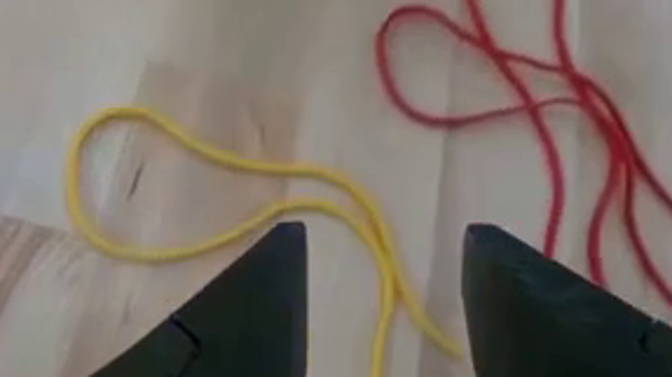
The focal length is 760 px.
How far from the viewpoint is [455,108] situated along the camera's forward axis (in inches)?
8.86

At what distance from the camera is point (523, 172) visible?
229 millimetres

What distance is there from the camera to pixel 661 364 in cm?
6.8

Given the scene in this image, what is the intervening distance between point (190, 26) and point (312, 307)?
80 millimetres

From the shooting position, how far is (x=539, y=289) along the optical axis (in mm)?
84

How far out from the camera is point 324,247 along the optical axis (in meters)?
0.199

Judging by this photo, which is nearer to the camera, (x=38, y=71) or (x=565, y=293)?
(x=565, y=293)

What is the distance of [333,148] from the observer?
20.7 cm

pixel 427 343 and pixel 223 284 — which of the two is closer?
pixel 223 284

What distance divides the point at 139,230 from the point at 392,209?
68 mm

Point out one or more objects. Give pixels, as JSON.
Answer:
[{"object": "yellow rubber band", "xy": [244, 202]}]

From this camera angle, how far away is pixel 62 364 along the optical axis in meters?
0.170

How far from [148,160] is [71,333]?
0.044 m

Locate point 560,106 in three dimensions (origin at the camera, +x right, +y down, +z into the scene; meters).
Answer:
(0.071, -0.026, 0.241)

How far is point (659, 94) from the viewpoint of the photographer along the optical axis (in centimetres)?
25.8

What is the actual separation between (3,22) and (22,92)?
0.019 m

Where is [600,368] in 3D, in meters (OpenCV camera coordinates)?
(0.023, 0.016, 0.068)

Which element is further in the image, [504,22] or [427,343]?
[504,22]
